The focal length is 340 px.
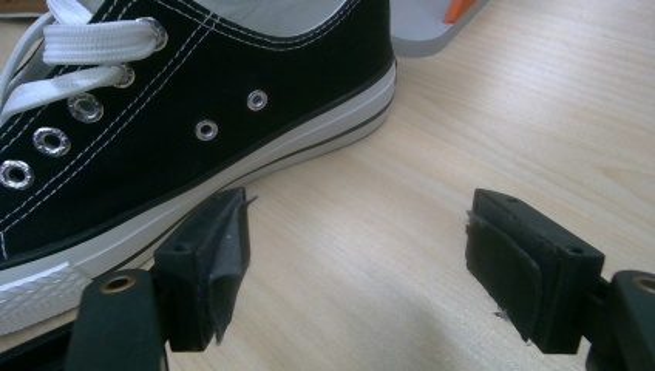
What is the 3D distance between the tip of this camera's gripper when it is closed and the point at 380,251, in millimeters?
45

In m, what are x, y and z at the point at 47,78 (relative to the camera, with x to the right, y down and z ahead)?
(-0.088, -0.034, 0.105)

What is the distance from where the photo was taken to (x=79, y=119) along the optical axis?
0.112 meters

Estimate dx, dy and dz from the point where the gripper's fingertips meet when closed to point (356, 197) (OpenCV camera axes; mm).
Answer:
(6, -1, 53)

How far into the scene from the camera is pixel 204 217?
0.265 ft

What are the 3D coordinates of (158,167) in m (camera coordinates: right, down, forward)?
(-0.065, -0.007, 0.129)

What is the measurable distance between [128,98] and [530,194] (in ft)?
0.572

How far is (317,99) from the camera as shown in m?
0.149

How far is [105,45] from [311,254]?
0.106 meters

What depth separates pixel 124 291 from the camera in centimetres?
6.1

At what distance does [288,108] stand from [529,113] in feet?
0.455

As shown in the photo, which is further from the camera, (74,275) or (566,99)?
(566,99)

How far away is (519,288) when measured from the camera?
7.5 cm

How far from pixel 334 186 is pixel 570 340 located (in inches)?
4.59

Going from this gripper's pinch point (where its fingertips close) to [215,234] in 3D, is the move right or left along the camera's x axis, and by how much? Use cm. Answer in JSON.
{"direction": "left", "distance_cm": 3.4}

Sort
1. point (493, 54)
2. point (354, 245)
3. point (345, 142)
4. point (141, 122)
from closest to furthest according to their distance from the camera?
point (141, 122)
point (354, 245)
point (345, 142)
point (493, 54)

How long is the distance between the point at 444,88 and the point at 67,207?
19.8 cm

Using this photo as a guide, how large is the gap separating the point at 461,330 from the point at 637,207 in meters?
0.103

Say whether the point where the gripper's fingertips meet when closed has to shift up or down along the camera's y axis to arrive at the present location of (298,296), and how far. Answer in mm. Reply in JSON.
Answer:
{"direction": "down", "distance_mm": 40}

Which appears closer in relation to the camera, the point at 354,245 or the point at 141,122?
the point at 141,122

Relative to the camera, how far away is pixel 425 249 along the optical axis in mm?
148

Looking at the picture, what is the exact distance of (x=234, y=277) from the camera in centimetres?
8.4

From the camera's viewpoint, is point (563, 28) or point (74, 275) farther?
point (563, 28)

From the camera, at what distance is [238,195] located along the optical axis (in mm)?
94

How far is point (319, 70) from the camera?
5.59 inches

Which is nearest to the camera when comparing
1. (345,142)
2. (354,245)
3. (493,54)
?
(354,245)

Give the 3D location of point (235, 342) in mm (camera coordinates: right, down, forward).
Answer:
(-36, 62, 131)
